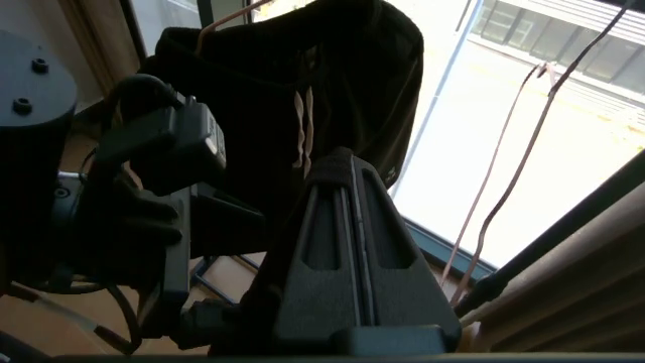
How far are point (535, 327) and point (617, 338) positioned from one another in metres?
0.201

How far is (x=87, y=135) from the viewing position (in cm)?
171.1

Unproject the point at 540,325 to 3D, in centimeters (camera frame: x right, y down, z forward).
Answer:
(71.7, 46.1, 104.6)

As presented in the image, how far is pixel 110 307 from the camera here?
120.0cm

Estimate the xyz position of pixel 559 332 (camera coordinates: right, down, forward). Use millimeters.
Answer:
(742, 460, 995)

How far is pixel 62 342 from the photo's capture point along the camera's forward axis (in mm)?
1114

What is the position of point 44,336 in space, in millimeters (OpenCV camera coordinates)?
(-950, 530, 1118)

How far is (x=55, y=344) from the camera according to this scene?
3.633 ft

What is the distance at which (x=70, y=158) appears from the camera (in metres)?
1.594

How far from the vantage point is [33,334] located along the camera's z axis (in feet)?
3.668

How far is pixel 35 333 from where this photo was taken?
112.1 centimetres

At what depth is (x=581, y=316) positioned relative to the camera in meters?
0.928

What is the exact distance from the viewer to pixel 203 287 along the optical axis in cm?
127.7
